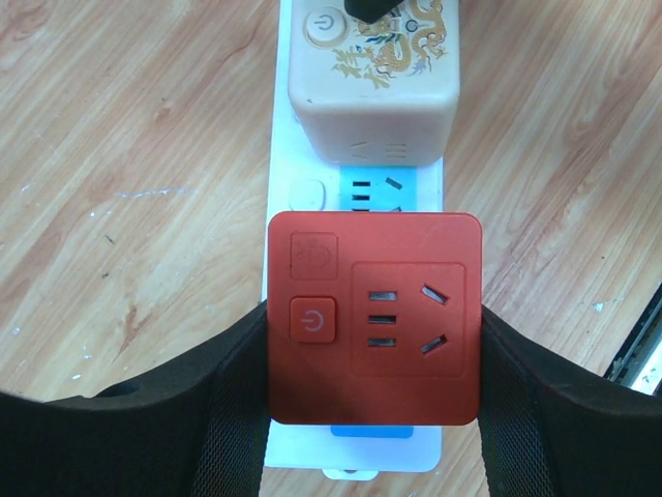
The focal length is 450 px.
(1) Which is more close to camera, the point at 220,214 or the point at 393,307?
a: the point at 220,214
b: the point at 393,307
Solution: b
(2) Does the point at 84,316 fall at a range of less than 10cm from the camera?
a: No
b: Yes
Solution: a
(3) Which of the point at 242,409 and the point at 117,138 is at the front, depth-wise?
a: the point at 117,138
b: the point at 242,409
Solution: b
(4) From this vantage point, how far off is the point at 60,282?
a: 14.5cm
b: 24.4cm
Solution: b
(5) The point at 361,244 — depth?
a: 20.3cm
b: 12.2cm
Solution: b
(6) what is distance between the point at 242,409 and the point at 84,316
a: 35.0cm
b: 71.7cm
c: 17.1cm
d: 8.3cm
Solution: c
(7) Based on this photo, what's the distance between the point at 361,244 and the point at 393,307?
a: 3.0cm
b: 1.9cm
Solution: b
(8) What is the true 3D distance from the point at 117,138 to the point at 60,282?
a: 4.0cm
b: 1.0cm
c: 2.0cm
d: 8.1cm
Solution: d
